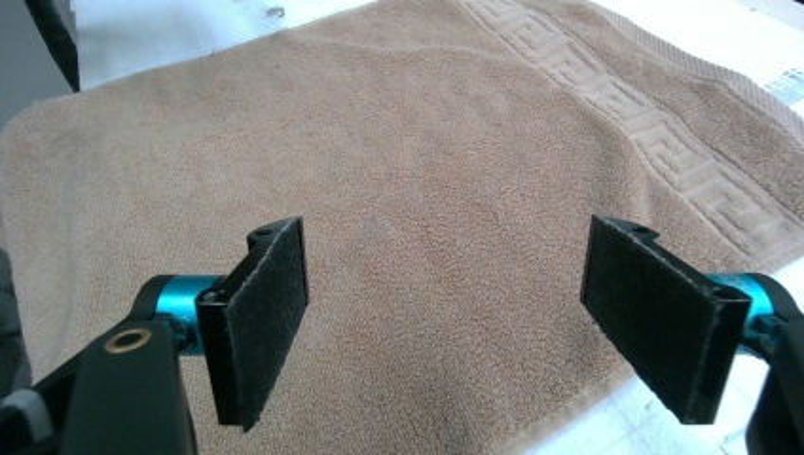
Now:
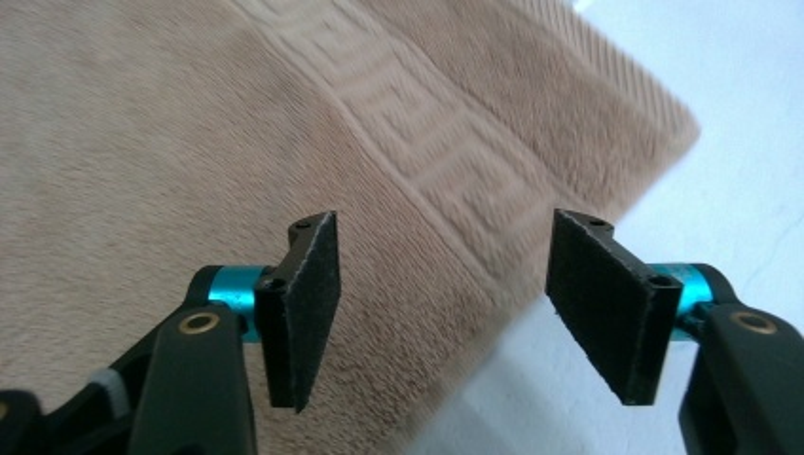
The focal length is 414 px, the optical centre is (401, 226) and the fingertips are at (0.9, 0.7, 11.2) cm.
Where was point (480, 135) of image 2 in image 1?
[727, 176]
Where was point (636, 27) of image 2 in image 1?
out of view
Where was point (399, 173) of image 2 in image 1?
[674, 188]
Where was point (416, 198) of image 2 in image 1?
[688, 204]
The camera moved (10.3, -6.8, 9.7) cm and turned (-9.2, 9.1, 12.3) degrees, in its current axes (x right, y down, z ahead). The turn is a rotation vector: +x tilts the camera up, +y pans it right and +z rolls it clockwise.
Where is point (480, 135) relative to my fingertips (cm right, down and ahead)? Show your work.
Same point in image 1: (727, 176)
Lens distortion: small
Corrected for the turn = (727, 176) rotated by (9.2, -9.1, -12.3) degrees = (620, 57)
Disparity in x = 620 - 480 = 140 px
Pixels from centre = 620 - 401 = 219 px
Depth = (focal length * move right - pixels from centre * move ahead) / disparity = (414 * 10.3 - 219 * 9.7) / 140 = (4264.2 - 2124.3) / 140 = 2139.9 / 140 = 15.3 cm
Right of the camera = (x - centre x) * depth / focal length = (480 - 401) * 15.3 / 414 = 2.9 cm
Down from the camera = (y - centre y) * depth / focal length = (135 - 226) * 15.3 / 414 = -3.4 cm
Offset = (right, down, depth) - fingertips = (2.9, -3.4, 15.3) - (0.9, 0.7, 11.2) = (2.0, -4.1, 4.1) cm
Between the fingers? no
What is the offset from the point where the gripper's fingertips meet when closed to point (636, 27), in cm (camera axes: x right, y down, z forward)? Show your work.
Same point in image 1: out of view, so can't triangulate
Depth ≈ 16.8 cm
Right of the camera = (x - centre x) * depth / focal length = (636 - 401) * 16.8 / 414 = 9.5 cm
Down from the camera = (y - centre y) * depth / focal length = (27 - 226) * 16.8 / 414 = -8.1 cm
Offset = (right, down, depth) - fingertips = (9.5, -8.1, 16.8) - (0.9, 0.7, 11.2) = (8.6, -8.8, 5.6) cm
Between the fingers? no
